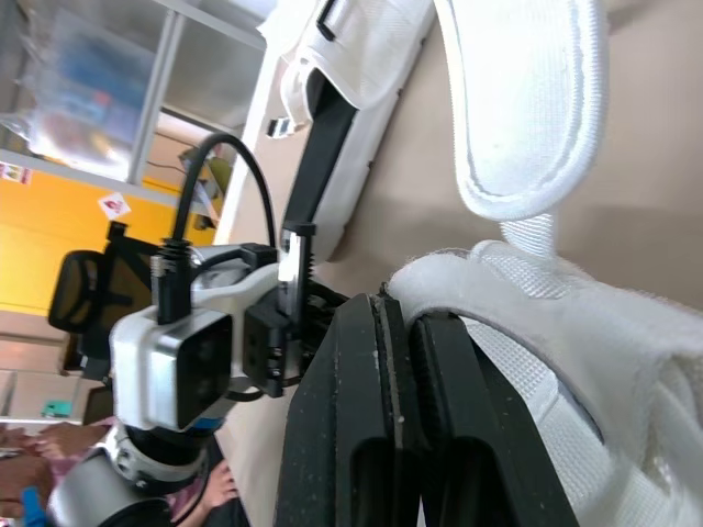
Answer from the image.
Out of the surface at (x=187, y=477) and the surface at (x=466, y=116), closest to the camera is the surface at (x=466, y=116).
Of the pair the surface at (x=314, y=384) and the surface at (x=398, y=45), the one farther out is the surface at (x=398, y=45).
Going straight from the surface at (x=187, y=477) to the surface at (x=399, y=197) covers 0.233 metres.
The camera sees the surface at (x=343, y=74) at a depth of 0.268 metres.
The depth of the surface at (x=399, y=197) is 0.270 metres.
